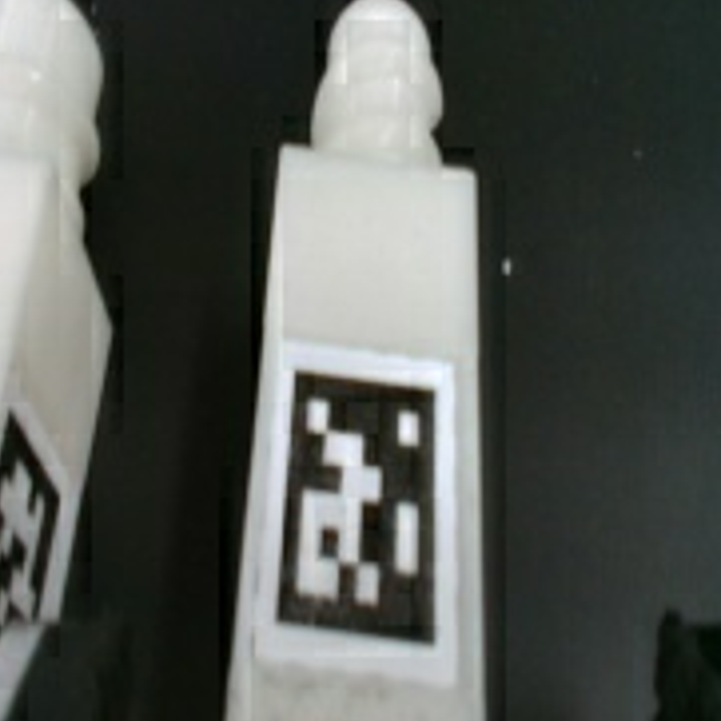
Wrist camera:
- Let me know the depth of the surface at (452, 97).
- 140 millimetres
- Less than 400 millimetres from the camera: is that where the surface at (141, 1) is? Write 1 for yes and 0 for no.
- 1
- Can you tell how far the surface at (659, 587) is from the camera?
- 112 millimetres
